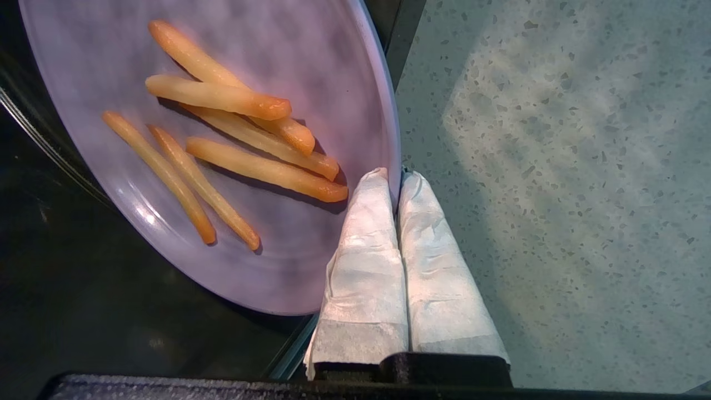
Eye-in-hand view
(1) I want to know how far pixel (53, 223) is from the camera. [m] No need to be exact.
Solution: 0.25
(2) Tell me which of pixel (489, 24) and the pale lavender plate at (310, 55) sits nearer to the lens.
Solution: pale lavender plate at (310, 55)
(3) So how far away from us is pixel (632, 319) in this picture? [m] No need to be exact.
Solution: 0.20
(4) What's the camera's distance to pixel (234, 266)? [m] No need to be exact.
Solution: 0.20
(5) Range to pixel (617, 78)? [m] No need to be exact.
Solution: 0.15
